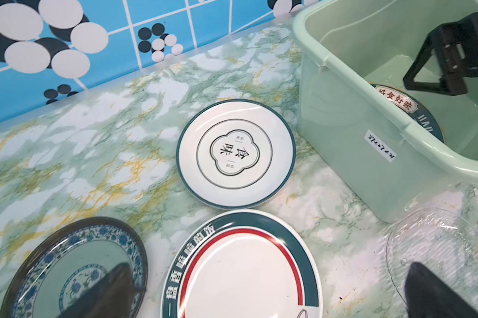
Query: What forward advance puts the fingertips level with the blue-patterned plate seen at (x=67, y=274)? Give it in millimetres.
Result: about 161 millimetres
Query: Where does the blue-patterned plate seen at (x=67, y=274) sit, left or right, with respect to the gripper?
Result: left
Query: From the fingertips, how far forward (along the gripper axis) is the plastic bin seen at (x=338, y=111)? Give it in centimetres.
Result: about 23.7 centimetres
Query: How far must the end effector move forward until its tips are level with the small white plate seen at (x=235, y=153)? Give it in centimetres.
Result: about 30.9 centimetres
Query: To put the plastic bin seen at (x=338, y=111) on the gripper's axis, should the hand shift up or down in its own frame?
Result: down
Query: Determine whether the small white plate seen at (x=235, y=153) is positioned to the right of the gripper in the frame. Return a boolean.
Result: false
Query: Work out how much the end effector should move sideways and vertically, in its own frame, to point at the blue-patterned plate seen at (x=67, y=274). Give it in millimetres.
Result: left by 237 millimetres, down by 220 millimetres
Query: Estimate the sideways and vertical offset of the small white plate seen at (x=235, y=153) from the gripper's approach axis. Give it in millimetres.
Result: left by 44 millimetres, down by 156 millimetres
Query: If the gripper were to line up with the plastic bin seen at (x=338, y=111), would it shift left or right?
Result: right
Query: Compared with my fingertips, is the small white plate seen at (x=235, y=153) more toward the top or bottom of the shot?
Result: top
